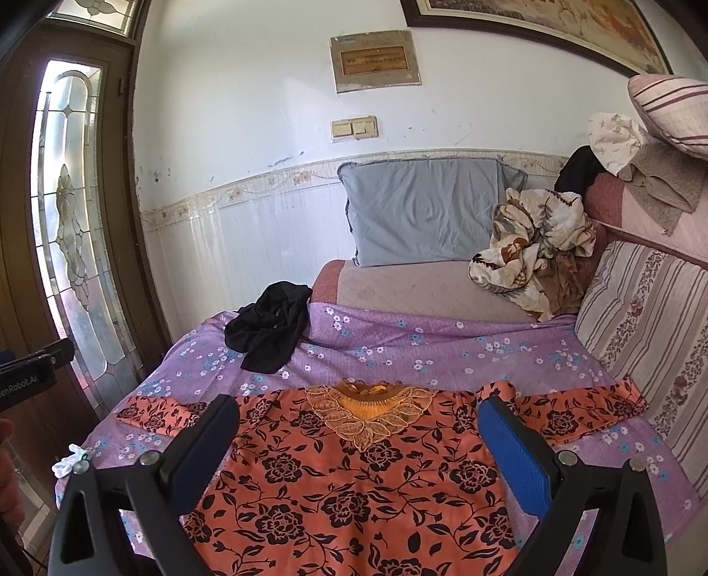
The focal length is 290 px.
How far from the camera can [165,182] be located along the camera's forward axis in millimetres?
1090

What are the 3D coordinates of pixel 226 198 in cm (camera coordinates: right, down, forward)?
(-53.4, -38.8, 109.1)

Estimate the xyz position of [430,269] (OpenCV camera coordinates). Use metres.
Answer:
(0.242, -0.060, 0.887)

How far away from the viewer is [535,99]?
82.4 centimetres

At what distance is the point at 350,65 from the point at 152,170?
1024 mm

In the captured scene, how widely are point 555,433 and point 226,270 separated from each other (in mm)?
1289

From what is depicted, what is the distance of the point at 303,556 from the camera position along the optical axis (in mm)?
244

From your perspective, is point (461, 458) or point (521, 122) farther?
point (521, 122)

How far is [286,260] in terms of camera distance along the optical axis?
1.14 m

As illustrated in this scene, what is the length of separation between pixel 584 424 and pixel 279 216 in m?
1.16

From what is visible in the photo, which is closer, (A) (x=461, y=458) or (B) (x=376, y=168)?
(A) (x=461, y=458)

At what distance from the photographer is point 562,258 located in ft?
2.28

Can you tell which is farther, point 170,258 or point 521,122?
point 170,258

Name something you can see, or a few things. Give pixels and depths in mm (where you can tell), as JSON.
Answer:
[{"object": "crumpled black garment", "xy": [270, 328], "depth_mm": 885}, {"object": "grey pillow", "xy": [421, 206], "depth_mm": 912}, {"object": "striped cushion", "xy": [660, 328]}, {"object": "cream patterned cloth", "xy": [534, 248], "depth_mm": 761}, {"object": "purple flowered sheet", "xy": [445, 342], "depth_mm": 765}]

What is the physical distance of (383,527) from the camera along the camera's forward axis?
11.28 inches

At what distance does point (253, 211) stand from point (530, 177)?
44.02 inches

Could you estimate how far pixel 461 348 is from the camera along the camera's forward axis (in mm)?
733

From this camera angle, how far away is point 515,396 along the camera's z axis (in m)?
0.52
